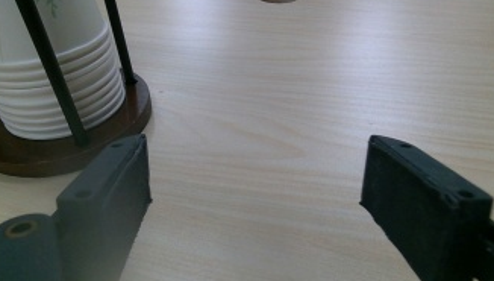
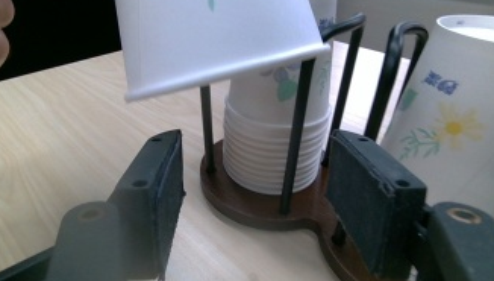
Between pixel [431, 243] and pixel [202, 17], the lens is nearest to pixel [431, 243].
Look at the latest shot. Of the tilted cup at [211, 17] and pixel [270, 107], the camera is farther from pixel [270, 107].
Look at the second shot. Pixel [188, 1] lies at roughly 92 mm from the camera.
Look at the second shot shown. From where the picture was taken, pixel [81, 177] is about 257 mm away.
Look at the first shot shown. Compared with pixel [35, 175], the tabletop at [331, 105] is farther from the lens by 57 mm.
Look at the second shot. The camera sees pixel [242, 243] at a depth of 211 mm.
